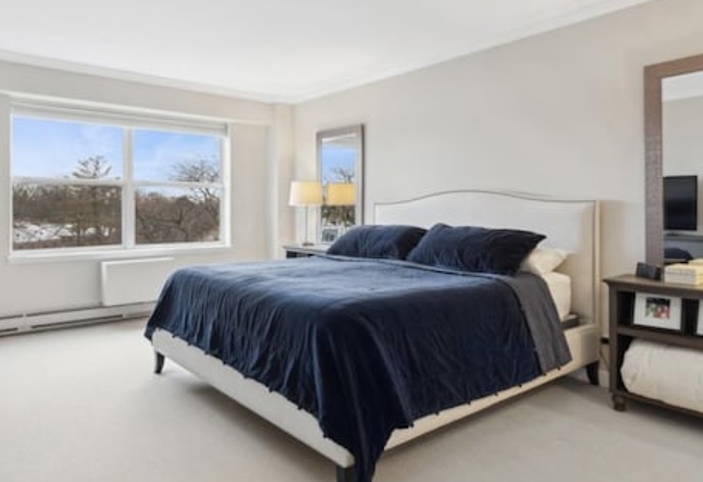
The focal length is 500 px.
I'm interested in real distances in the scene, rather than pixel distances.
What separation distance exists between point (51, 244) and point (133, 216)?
30.6 inches

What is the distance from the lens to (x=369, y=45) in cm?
403

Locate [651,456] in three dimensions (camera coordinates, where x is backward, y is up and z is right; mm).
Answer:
(-2388, -976, 1359)

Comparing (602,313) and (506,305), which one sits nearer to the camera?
(506,305)

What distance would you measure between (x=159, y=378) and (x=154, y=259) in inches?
76.3

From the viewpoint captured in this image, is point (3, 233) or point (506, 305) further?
point (3, 233)

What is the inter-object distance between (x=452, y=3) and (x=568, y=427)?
258cm

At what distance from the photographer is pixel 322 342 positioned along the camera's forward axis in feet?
6.62

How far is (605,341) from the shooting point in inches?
129

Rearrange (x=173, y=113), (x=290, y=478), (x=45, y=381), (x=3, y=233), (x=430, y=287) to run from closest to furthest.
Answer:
(x=290, y=478) → (x=430, y=287) → (x=45, y=381) → (x=3, y=233) → (x=173, y=113)

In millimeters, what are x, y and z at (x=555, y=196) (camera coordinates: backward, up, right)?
(-3507, 312, 1401)

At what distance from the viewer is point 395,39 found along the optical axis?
12.7 ft

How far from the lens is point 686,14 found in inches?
114

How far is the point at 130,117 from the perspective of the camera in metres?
4.99

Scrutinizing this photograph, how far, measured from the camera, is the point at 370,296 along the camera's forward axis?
2288 mm

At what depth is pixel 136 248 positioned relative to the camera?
5.12 m

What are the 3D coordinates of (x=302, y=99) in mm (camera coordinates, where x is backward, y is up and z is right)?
(-5760, 1650, -567)

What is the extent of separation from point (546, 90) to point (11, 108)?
175 inches

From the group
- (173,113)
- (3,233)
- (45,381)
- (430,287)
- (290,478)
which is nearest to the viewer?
(290,478)

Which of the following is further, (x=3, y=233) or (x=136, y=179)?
(x=136, y=179)

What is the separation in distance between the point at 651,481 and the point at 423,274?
1.46m

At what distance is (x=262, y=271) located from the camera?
123 inches

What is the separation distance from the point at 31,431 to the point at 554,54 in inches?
153
